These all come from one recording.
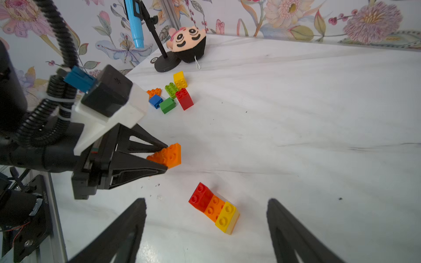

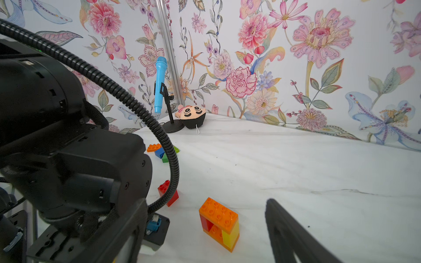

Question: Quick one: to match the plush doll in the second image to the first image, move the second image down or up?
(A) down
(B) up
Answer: B

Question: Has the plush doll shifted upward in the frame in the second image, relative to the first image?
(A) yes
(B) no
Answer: B

